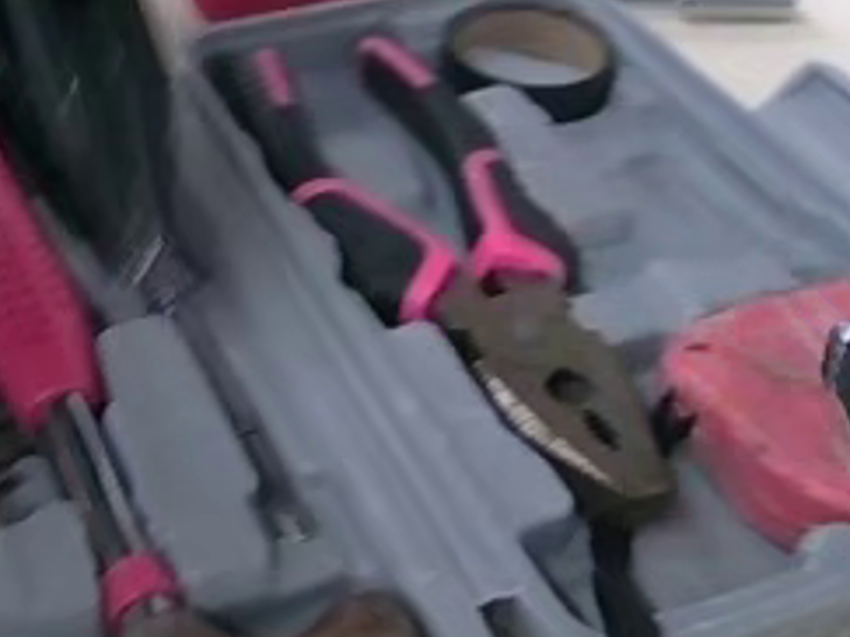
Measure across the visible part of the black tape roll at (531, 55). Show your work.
True size ≈ 4.4 cm
Opposite edges: (448, 29), (615, 82)
Size in the image = √((615 − 448)² + (82 − 29)²) = 175 px
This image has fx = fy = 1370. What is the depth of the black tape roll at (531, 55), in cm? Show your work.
Depth = focal length × true size / size in the image = 1370 × 4.4 / 175 = 34.4 cm
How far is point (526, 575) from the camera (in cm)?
22.1
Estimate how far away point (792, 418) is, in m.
0.244
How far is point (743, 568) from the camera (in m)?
0.232
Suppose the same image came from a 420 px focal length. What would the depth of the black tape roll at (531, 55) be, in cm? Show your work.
Depth = focal length × true size / size in the image = 420 × 4.4 / 175 = 10.6 cm
